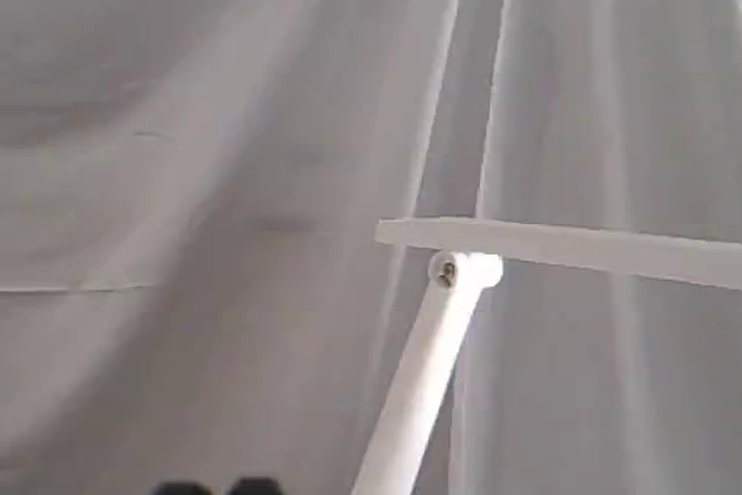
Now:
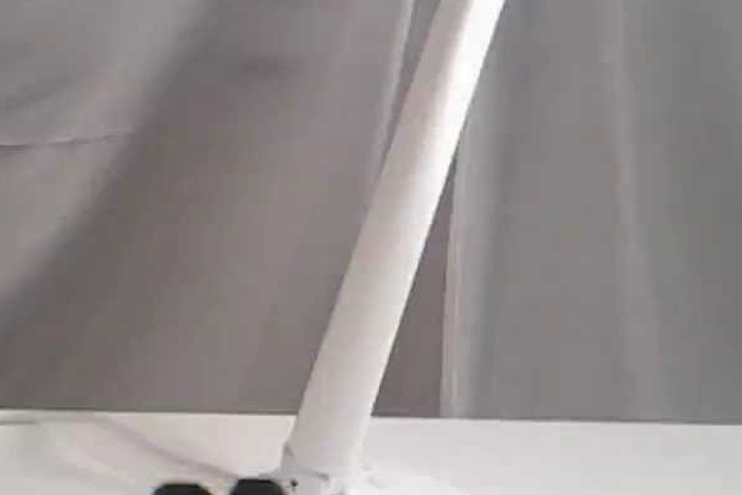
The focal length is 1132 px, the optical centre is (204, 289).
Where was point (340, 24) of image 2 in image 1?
[354, 191]
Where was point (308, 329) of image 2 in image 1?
[319, 472]
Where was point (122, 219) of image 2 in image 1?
[146, 363]
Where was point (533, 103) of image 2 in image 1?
[534, 268]
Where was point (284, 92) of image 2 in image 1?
[300, 250]
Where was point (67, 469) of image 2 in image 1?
out of view
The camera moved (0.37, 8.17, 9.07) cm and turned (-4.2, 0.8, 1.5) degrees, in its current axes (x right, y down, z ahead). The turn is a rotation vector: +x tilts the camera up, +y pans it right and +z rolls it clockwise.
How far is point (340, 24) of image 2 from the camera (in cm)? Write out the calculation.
In image 1: (354, 191)
Lens distortion: small
Without the rotation = (354, 191) rotated by (4.2, -0.8, -1.5) degrees = (336, 103)
Disparity in y = 103 - 24 = 79 px
Pixels from centre = 103 - 289 = -186 px
Depth = (focal length * move down - pixels from centre * move ahead) / disparity = (1132 * 8.17 - (-186) * 9.07) / 79 = (9248.44 - (-1687.02)) / 79 = 10935.46 / 79 = 138.4 cm
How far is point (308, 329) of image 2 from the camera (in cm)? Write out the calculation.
In image 1: (319, 472)
Lens distortion: small
Without the rotation = (319, 472) rotated by (4.2, -0.8, -1.5) degrees = (306, 385)
Disparity in y = 385 - 329 = 56 px
Pixels from centre = 385 - 289 = 96 px
Depth = (focal length * move down - pixels from centre * move ahead) / disparity = (1132 * 8.17 - 96 * 9.07) / 56 = (9248.44 - 870.72) / 56 = 8377.72 / 56 = 149.6 cm
